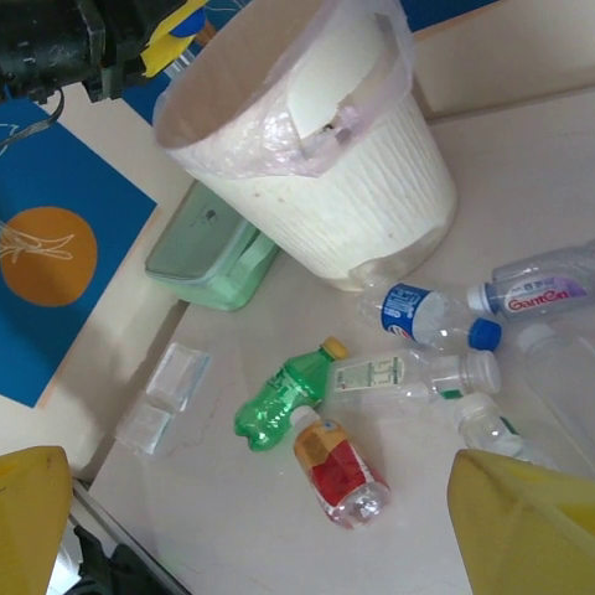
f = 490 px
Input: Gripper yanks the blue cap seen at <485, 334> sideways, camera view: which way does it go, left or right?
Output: left
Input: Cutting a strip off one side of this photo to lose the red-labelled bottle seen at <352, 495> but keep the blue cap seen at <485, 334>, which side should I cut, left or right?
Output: left
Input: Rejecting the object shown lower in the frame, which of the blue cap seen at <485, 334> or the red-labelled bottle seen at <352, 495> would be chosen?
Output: the blue cap
